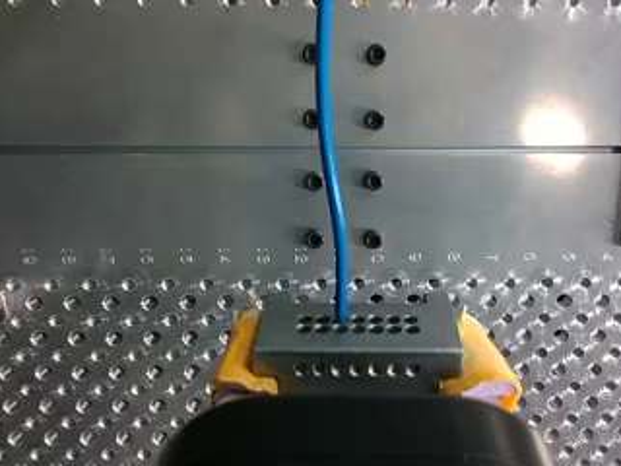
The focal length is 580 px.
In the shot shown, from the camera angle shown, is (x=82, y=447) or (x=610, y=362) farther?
(x=82, y=447)

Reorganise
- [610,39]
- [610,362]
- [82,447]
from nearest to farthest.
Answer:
1. [610,39]
2. [610,362]
3. [82,447]

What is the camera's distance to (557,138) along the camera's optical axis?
0.286m

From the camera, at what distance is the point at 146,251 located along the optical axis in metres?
0.309

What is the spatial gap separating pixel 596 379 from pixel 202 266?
8.78 inches

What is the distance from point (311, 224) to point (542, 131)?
0.124 m

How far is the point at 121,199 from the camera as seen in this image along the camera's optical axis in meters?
0.303

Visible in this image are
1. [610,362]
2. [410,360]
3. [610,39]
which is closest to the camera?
[410,360]

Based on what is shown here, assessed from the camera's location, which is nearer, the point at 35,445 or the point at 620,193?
the point at 620,193

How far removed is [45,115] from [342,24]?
5.92 inches

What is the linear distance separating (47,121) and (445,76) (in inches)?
7.66

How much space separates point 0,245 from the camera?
0.312 m

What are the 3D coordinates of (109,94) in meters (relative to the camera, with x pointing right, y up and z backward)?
(-0.097, 0.067, -0.293)

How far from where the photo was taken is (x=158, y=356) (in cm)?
32.1

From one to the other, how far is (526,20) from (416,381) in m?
0.223

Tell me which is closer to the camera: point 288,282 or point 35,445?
point 288,282

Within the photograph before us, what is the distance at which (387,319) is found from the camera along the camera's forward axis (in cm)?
12.1

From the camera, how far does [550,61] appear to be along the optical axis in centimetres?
27.8

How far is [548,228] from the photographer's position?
29.5 centimetres

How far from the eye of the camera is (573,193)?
0.291 metres

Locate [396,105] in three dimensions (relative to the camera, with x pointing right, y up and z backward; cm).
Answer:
(4.2, 6.2, -28.6)

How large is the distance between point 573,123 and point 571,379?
13.9 centimetres

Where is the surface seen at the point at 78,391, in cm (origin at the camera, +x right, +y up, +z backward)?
(-12.6, -8.7, -32.7)
